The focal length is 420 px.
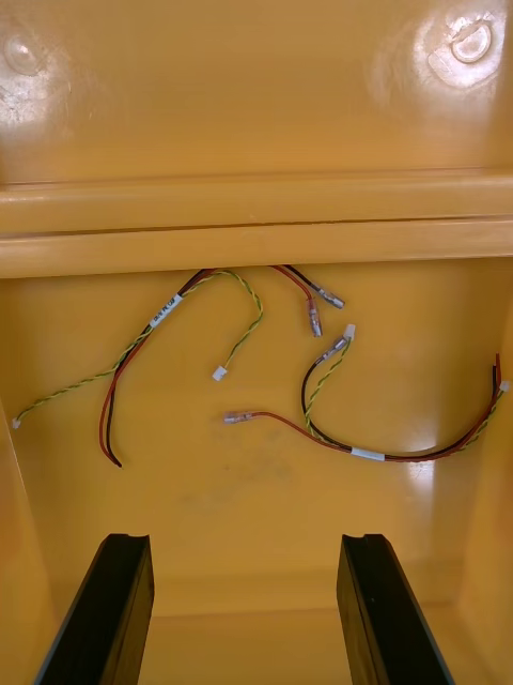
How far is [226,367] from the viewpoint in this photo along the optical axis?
9.73 inches

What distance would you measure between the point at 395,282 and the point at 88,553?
10.65 inches

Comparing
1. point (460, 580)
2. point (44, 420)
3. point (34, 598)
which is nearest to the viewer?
point (44, 420)

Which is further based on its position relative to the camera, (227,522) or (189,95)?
(227,522)

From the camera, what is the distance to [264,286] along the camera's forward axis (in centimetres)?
23.2

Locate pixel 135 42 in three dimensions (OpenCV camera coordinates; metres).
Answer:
(-0.052, -0.139, 0.193)

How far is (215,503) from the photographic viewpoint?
0.280 metres

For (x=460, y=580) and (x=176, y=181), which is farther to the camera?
(x=460, y=580)

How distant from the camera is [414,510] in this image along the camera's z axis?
0.287 metres

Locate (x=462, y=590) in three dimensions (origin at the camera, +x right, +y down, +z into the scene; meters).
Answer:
(0.160, 0.184, 0.310)

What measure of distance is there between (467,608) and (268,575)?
0.148 meters

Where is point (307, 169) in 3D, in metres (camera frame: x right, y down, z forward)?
(0.031, -0.088, 0.214)

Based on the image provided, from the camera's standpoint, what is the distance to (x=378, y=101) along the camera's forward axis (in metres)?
0.205

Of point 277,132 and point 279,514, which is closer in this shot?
point 277,132

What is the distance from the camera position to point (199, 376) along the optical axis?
24.9 cm

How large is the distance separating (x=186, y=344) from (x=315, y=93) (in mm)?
145

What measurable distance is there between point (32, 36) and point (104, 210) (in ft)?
0.349

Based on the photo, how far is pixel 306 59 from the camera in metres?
0.198

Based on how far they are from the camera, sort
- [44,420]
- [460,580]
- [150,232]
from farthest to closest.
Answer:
1. [460,580]
2. [44,420]
3. [150,232]

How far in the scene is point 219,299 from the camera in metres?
0.234

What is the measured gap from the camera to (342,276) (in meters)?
0.232

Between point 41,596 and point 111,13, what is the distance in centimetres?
35.3

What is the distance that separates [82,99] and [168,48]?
0.047 meters
